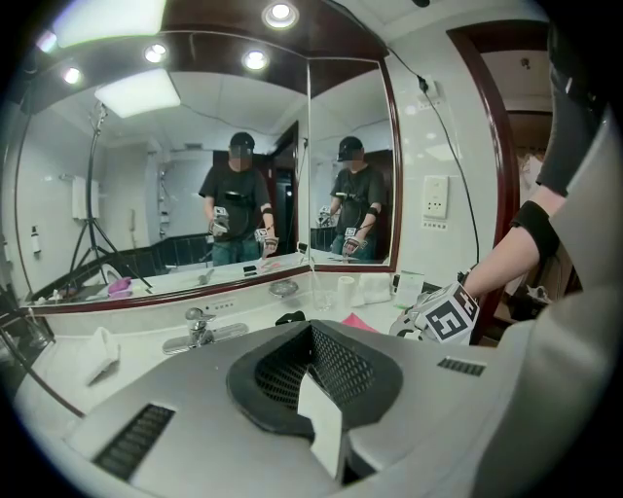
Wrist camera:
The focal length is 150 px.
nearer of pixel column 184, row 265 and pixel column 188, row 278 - pixel column 188, row 278
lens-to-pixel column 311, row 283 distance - 64 cm
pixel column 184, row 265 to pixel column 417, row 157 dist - 289 cm
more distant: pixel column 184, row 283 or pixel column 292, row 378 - pixel column 184, row 283
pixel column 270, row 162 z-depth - 164 cm
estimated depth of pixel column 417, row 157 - 43 cm
